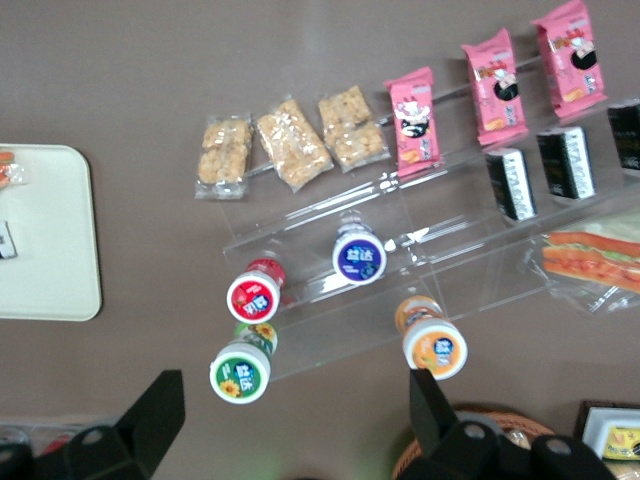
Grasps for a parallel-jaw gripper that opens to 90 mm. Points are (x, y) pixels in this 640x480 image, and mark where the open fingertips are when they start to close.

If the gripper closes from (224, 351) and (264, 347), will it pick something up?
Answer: No

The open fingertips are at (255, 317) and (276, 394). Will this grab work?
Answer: Yes

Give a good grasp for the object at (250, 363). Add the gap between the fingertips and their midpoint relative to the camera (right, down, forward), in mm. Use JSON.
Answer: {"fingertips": [[209, 341], [283, 347]], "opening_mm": 74, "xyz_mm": [-78, 104, 383]}

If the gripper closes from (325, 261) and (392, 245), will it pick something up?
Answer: Yes

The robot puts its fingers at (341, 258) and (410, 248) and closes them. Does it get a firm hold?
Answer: No

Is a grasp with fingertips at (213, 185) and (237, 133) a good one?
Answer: No

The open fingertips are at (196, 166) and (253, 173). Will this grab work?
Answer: Yes

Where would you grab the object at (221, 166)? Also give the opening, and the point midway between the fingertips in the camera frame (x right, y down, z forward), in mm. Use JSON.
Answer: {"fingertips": [[194, 154], [256, 159]], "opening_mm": 86, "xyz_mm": [-134, -114, 523]}

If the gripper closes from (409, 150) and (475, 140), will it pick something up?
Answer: No

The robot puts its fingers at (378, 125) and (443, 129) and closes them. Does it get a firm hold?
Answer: Yes

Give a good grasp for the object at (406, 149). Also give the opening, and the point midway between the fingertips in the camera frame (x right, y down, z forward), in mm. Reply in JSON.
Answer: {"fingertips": [[384, 131], [435, 121]], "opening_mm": 66, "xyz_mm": [110, -146, 492]}

